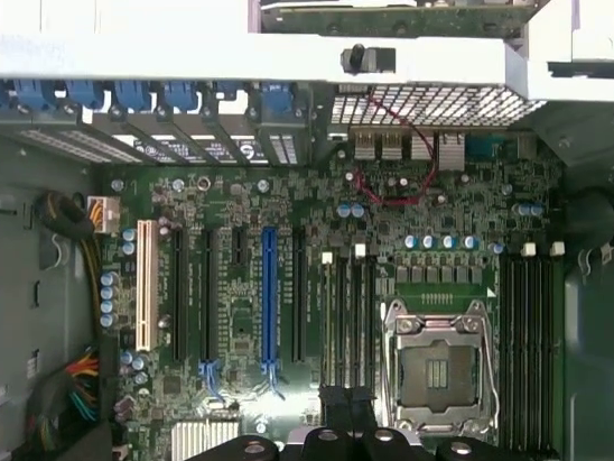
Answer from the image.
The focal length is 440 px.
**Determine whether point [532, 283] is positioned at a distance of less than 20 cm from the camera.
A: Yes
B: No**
B

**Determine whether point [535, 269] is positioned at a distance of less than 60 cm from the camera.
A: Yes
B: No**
A

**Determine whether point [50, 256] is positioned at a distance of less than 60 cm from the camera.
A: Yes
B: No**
A

